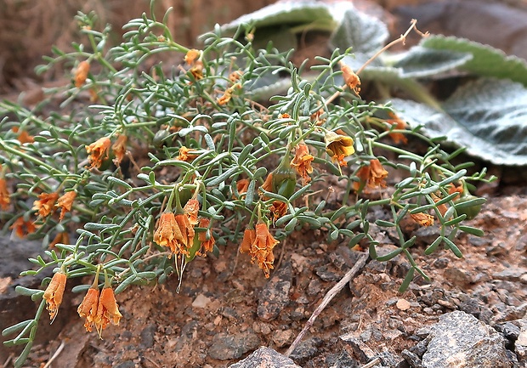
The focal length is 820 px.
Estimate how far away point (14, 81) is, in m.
0.545
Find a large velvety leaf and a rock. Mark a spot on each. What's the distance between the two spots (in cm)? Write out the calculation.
Large velvety leaf: pixel (429, 62), depth ≈ 44.8 cm
Rock: pixel (275, 294), depth ≈ 31.9 cm
Offset in the image plane ≈ 13.9 cm
Depth offset = 44.8 - 31.9 = 12.9 cm
Total distance = √(offset in the image plane² + depth offset²) = √(13.9² + 12.9²) = 19.0 cm
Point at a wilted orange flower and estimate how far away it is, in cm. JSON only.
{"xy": [263, 248], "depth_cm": 28.2}
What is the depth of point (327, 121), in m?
0.315
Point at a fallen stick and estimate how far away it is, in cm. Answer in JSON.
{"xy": [328, 300], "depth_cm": 31.2}
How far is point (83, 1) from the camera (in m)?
0.563
